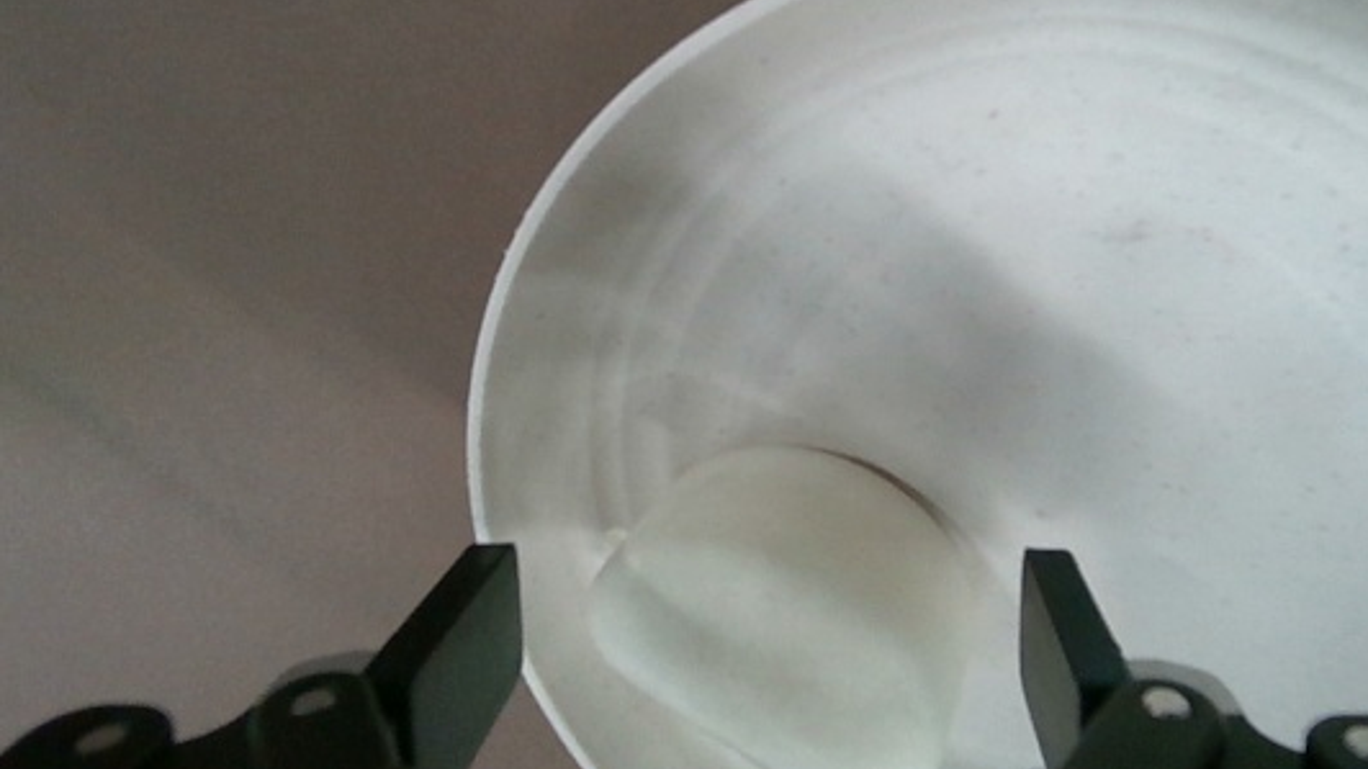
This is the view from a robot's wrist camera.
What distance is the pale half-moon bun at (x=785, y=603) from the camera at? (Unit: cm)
16.0 centimeters
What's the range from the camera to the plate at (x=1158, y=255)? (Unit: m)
0.155 meters
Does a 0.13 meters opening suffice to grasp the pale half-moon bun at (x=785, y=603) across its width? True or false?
true
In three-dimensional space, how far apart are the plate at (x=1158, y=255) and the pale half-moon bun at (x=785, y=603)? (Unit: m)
0.081 meters
